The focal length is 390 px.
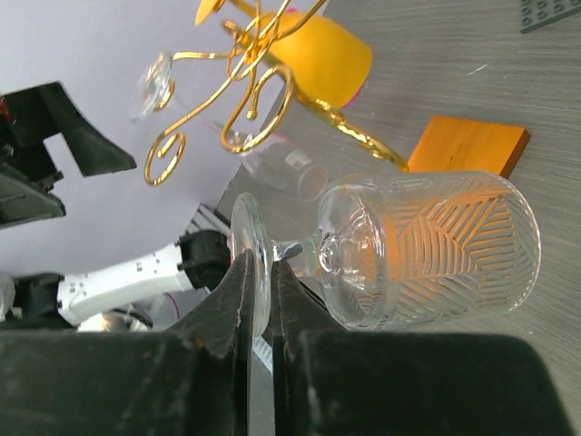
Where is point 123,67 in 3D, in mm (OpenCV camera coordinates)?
(-321, -289, 739)

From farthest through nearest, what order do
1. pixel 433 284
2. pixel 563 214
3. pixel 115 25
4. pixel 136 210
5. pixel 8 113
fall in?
pixel 136 210 > pixel 115 25 > pixel 563 214 > pixel 8 113 > pixel 433 284

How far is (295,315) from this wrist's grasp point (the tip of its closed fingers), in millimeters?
62

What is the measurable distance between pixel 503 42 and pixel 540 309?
335mm

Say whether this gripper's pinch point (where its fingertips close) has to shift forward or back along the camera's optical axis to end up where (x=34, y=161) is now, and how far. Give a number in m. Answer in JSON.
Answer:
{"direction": "forward", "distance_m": 0.227}

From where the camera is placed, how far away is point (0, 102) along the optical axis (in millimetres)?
346

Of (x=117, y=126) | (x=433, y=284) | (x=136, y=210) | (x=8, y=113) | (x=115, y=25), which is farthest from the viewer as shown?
(x=136, y=210)

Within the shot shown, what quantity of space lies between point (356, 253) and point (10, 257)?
831 millimetres

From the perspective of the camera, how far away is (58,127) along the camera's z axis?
1.274 feet

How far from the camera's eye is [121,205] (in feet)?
2.710

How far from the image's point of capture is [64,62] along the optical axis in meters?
0.683

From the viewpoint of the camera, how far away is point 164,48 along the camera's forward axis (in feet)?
2.513

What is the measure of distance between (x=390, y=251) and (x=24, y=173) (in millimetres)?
373

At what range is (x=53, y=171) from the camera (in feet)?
1.294

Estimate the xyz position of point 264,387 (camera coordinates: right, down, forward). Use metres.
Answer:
(-0.040, 0.262, 0.604)

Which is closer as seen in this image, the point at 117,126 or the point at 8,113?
the point at 8,113

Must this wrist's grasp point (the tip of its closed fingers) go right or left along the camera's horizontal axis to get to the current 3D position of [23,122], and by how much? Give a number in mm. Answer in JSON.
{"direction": "left", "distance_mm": 246}

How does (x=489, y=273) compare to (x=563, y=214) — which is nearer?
(x=489, y=273)

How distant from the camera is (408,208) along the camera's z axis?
0.495 ft

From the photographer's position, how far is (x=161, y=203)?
87.5 cm

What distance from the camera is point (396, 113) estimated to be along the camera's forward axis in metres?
0.593

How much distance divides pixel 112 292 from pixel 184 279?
108 mm

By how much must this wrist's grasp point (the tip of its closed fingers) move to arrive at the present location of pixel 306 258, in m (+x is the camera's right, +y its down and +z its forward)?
(0.016, -0.002, 0.004)

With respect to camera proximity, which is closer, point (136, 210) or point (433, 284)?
point (433, 284)

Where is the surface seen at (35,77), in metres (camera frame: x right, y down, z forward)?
(-0.450, -0.248, 0.667)

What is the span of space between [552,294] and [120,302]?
0.544m

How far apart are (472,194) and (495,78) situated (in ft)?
1.358
